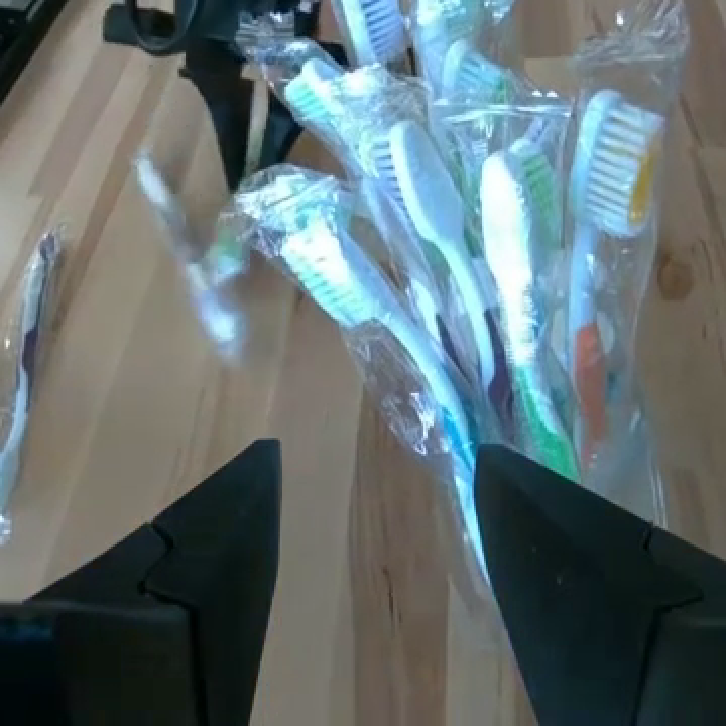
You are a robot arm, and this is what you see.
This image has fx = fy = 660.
<question>left/right distance from the fingertips to the toothbrush seen at x=519, y=204</question>
<answer>Centering the tool tip on the toothbrush seen at x=519, y=204 calls for a sideways translation of 3.6 cm to the right.</answer>
<question>Along the gripper frame's vertical axis, how far is the toothbrush seen at x=519, y=204 from where the gripper points?</question>
<answer>The end-effector-frame vertical offset from the gripper line to the toothbrush seen at x=519, y=204 comes out to 4.0 cm up.</answer>
<question>In the direction the gripper is pointing, how far off is the toothbrush seen at x=519, y=204?</question>
<answer>Along the gripper's pointing direction, the toothbrush seen at x=519, y=204 lies ahead of the fingertips by 5.8 cm.</answer>
